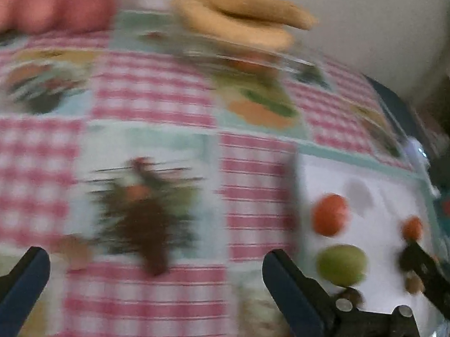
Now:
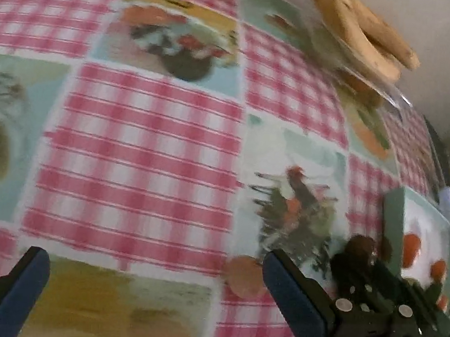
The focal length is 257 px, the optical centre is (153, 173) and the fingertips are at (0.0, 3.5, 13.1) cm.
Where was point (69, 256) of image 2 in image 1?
out of view
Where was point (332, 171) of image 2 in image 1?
[191, 153]
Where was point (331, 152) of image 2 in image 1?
[189, 136]
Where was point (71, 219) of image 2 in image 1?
out of view
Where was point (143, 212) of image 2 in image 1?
[6, 210]
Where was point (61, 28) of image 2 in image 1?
out of view
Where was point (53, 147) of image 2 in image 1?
out of view
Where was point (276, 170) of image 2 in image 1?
[117, 164]
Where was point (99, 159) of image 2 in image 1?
out of view
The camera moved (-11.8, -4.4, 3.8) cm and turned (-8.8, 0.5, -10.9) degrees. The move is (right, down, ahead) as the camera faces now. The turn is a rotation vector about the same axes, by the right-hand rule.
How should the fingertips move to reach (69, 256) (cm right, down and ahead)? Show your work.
Match in image 1: out of view, so can't triangulate
Depth ≈ 12.9 cm
Right of the camera ≈ -4.6 cm
Down from the camera ≈ 4.5 cm
Offset = (right, down, depth) - fingertips = (-4.6, 4.5, 12.9) - (0.0, 3.5, 13.1) = (-4.6, 1.0, -0.2) cm
Between the fingers? maybe
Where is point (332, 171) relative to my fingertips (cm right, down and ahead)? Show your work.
Match in image 1: (191, 153)
Lens distortion: too large to triangulate
Depth ≈ 18.5 cm
Right of the camera ≈ 15.5 cm
Down from the camera ≈ -0.2 cm
Offset = (right, down, depth) - fingertips = (15.5, -0.2, 18.5) - (0.0, 3.5, 13.1) = (15.5, -3.7, 5.4) cm
Between the fingers? no
